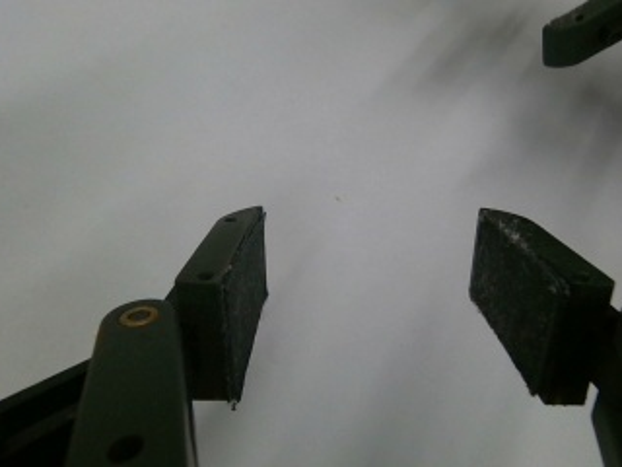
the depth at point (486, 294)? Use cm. ~9.8cm
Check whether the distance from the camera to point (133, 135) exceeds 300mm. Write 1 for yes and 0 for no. 0
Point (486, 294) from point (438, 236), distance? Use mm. ~92mm
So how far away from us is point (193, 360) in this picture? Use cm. ~7.4cm
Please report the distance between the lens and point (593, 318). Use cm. ~7.0cm
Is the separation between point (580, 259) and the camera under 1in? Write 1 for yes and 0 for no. 0
